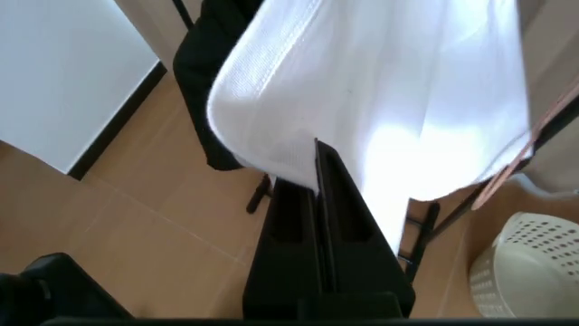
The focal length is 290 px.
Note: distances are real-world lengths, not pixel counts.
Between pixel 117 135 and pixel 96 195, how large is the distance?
1.303ft

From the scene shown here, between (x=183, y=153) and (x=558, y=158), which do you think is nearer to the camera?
(x=558, y=158)

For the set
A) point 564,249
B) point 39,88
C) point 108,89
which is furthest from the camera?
point 108,89

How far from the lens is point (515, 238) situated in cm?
103.7

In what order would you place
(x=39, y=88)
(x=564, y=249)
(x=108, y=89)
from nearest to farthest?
(x=564, y=249) → (x=39, y=88) → (x=108, y=89)

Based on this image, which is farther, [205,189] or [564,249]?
[205,189]

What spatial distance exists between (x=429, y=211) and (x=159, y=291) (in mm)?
1266

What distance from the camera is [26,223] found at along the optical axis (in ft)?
5.292

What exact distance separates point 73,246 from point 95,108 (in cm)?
74.9

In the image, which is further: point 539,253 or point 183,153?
point 183,153

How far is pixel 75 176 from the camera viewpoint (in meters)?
1.639

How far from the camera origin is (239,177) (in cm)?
154.4

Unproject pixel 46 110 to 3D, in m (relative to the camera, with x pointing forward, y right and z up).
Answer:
(1.400, -1.158, 0.249)

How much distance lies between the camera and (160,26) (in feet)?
4.867

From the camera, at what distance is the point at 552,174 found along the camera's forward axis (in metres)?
1.066

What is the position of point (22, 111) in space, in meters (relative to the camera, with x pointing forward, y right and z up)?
(1.312, -1.196, 0.230)

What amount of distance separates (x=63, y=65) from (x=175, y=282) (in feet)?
3.838

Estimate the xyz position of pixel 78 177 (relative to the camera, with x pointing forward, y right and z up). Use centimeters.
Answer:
(165.8, -118.9, -8.1)

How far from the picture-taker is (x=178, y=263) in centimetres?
138.5

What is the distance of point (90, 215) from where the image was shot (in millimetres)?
1588

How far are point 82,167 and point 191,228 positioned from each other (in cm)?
77.3

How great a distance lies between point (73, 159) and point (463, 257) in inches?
78.22

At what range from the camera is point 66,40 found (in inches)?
54.30
